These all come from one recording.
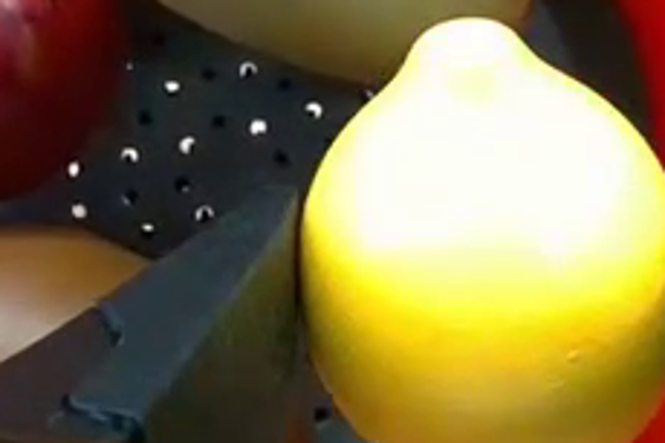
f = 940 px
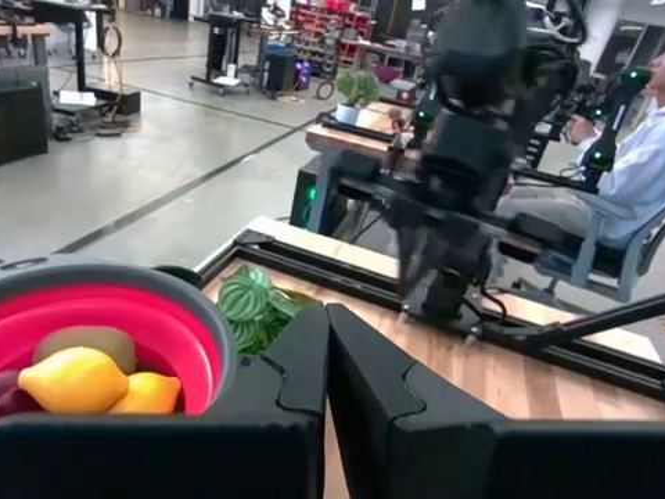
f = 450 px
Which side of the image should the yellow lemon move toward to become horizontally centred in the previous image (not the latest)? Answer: left
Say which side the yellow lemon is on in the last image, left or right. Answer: left
